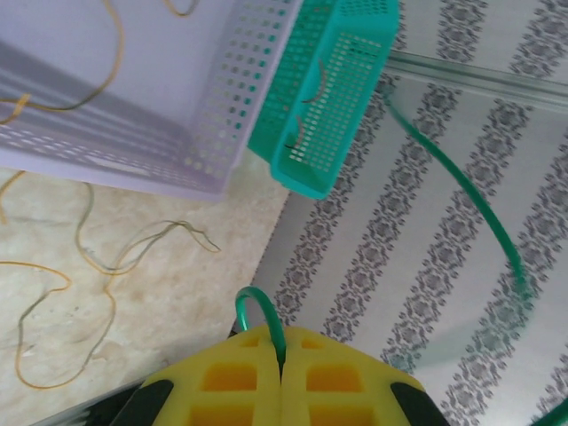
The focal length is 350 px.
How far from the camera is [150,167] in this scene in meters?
0.355

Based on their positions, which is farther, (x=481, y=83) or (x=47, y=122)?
(x=481, y=83)

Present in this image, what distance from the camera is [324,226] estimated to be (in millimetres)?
805

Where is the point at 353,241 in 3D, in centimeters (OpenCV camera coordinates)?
(16.8, 5.7, 77.6)

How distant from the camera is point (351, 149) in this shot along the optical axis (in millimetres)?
802

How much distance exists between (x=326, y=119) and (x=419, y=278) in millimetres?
374

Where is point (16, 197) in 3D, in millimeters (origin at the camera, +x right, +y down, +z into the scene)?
(-215, -15, 284)

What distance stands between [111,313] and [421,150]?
65.6 cm

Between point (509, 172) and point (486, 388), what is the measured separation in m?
0.414

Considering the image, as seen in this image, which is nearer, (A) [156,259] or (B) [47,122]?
(B) [47,122]

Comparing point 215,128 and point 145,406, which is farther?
point 215,128

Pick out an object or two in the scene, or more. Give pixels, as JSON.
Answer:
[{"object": "green cable", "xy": [266, 311]}]

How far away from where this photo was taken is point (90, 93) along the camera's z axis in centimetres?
30.2

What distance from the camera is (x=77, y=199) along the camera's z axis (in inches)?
13.07

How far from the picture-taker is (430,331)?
0.697 m

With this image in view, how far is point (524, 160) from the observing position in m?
0.668

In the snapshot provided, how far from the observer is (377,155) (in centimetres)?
77.8

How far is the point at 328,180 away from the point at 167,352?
410 millimetres
